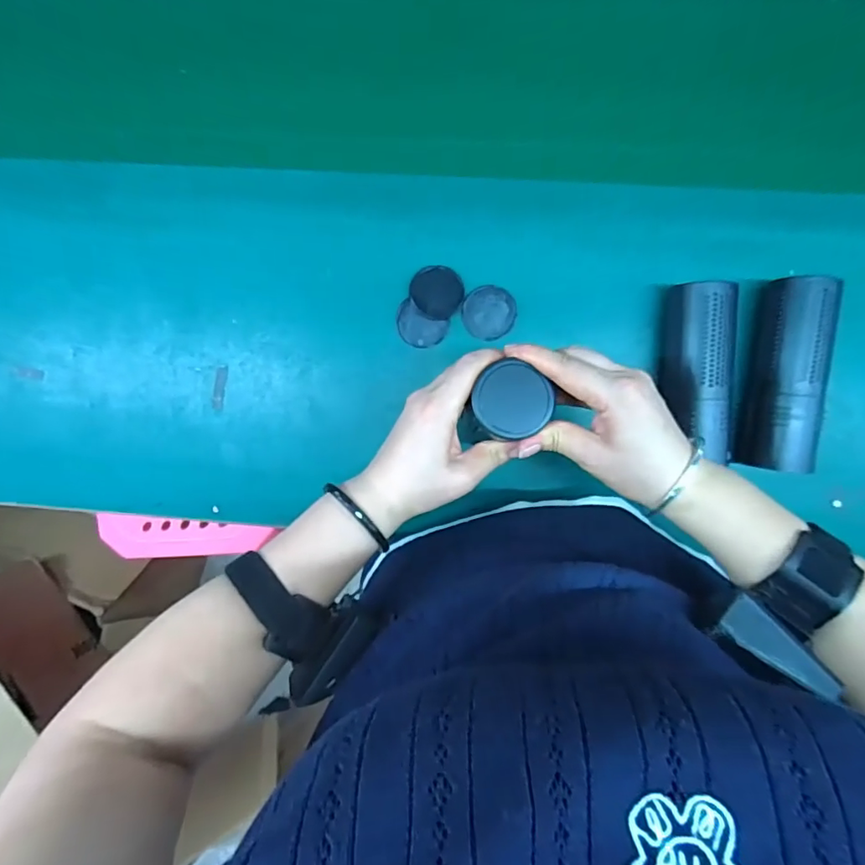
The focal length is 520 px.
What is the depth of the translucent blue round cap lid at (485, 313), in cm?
50.0
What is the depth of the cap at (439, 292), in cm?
49.4
